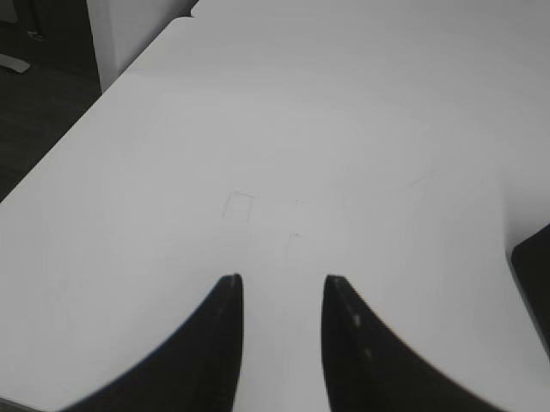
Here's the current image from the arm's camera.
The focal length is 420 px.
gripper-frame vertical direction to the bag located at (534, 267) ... down
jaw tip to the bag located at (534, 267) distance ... 33.7 centimeters
